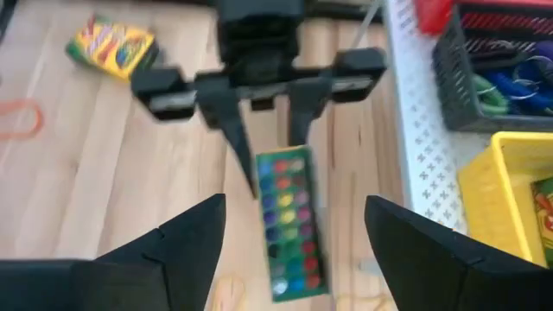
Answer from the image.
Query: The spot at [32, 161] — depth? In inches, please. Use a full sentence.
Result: From the lens, the spot at [32, 161] is about 13.8 in away.
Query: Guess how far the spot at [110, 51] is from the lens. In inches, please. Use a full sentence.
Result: The depth of the spot at [110, 51] is 14.9 in.
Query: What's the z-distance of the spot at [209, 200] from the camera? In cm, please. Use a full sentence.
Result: In camera coordinates, the spot at [209, 200] has a depth of 9.8 cm.
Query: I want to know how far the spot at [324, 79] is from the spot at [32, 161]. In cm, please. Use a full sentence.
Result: A straight line from the spot at [324, 79] to the spot at [32, 161] would be 37.9 cm long.
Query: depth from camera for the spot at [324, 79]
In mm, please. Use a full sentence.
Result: From the viewpoint of this photo, the spot at [324, 79] is 194 mm away.
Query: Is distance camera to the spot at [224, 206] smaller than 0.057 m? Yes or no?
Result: No.
